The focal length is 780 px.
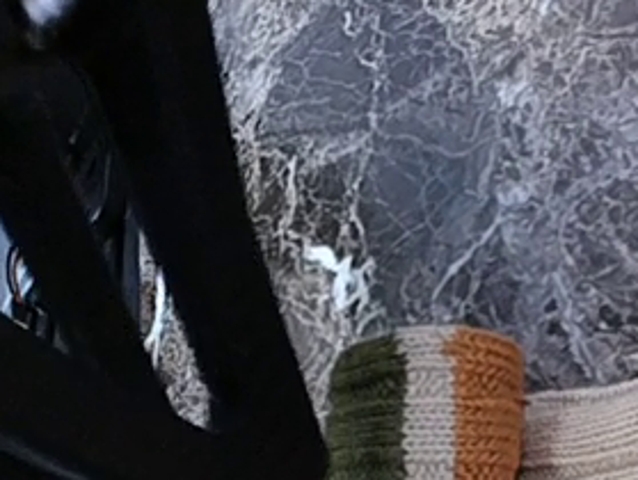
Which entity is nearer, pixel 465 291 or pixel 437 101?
pixel 465 291

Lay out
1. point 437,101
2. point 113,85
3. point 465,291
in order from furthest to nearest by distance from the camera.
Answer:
point 437,101 > point 465,291 > point 113,85

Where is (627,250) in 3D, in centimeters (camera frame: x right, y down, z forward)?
(4.8, 0.1, 11.4)

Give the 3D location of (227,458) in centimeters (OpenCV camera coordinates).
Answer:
(-1.1, 2.5, 8.9)

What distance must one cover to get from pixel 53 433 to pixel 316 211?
0.121 m

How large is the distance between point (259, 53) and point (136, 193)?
181 millimetres

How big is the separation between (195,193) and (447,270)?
0.070 m

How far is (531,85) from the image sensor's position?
0.147 metres

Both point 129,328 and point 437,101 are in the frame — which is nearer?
point 129,328

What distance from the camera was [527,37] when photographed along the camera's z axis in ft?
0.507

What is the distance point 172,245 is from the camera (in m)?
0.089

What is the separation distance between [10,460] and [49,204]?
0.037m

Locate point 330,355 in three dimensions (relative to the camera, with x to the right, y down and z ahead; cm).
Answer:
(0.2, 2.4, 16.2)

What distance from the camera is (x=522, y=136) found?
0.470 feet

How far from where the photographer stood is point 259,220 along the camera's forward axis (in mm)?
210

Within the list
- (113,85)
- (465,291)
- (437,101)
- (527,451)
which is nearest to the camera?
(113,85)

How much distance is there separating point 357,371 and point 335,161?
0.307ft

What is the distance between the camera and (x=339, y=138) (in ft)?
0.641

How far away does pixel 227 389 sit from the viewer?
0.296 ft

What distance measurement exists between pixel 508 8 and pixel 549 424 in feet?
0.316

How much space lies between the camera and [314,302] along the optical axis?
0.174 m

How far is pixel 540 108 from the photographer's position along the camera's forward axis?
0.467 feet

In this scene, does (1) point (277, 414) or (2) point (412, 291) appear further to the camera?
(2) point (412, 291)
